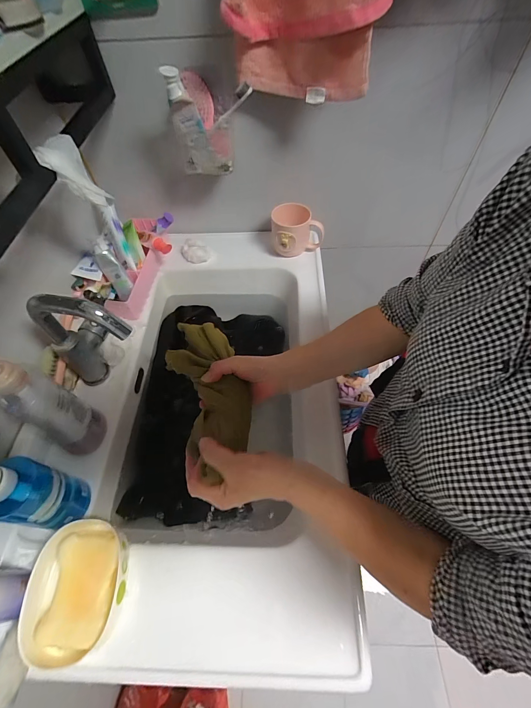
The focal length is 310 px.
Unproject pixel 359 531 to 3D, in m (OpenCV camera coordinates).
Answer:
(0.094, 0.176, 0.305)

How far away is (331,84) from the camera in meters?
0.469

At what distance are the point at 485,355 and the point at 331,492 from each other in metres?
0.196

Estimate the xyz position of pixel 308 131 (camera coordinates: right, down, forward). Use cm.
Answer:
(7.7, -40.2, 55.4)

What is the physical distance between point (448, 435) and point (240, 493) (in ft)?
0.695

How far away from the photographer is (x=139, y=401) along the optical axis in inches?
22.56

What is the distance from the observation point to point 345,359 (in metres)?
0.423

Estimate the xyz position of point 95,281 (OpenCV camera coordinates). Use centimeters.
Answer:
(-33.3, -14.2, 60.3)

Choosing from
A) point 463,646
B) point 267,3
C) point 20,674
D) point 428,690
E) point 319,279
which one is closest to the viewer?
point 463,646

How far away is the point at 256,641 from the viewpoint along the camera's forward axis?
0.357 meters

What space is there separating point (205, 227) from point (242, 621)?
2.474 ft

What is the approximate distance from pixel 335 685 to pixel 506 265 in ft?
1.474

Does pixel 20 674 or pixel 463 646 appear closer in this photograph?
pixel 463 646

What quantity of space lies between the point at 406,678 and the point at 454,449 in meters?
1.340

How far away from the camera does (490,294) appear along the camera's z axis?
0.241 metres

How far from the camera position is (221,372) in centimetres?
41.5

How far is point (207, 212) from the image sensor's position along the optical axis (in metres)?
0.745

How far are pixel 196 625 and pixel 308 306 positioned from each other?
0.570m

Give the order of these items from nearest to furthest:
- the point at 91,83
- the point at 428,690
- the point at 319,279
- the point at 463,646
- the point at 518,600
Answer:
the point at 518,600 < the point at 463,646 < the point at 91,83 < the point at 319,279 < the point at 428,690

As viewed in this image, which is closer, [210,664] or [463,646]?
[463,646]

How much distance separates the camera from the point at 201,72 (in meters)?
0.504

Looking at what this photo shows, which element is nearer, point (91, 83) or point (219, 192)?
point (91, 83)

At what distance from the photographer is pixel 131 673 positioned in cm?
34.3
